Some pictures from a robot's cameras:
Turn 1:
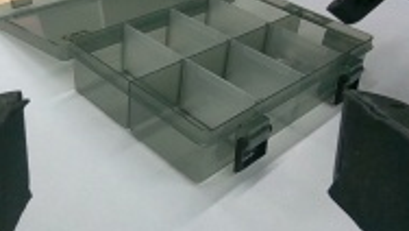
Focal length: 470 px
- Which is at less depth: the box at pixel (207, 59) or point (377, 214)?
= point (377, 214)
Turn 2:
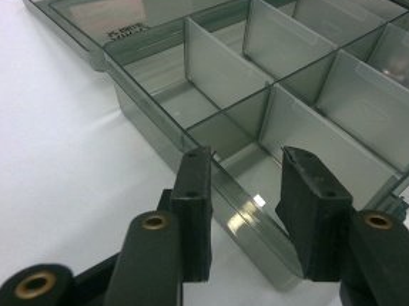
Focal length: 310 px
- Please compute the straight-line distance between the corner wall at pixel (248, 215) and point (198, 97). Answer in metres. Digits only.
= 0.102
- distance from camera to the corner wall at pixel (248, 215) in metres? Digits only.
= 0.098
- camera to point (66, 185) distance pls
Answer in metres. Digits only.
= 0.146
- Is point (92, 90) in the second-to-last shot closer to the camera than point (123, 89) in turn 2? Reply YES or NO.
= NO
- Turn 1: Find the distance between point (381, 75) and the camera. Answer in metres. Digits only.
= 0.419
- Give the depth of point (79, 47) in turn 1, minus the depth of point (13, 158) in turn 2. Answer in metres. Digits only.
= 0.167
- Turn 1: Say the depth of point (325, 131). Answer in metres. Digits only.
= 0.342
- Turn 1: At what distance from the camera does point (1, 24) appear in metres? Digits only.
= 0.379
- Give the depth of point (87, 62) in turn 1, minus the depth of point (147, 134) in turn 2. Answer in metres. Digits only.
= 0.147
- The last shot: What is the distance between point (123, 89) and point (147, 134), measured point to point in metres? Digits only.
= 0.028
